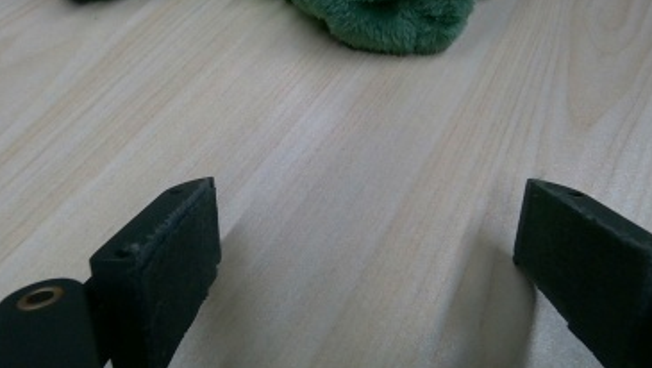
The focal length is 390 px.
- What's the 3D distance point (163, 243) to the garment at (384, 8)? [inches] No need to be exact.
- about 4 in
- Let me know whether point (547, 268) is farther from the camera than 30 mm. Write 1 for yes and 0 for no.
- 1
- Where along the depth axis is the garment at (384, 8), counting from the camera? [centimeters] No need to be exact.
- about 13 cm
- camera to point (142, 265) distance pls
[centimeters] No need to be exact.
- about 6 cm
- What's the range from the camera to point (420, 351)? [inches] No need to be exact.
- about 4 in
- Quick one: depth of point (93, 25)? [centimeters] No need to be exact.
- about 15 cm
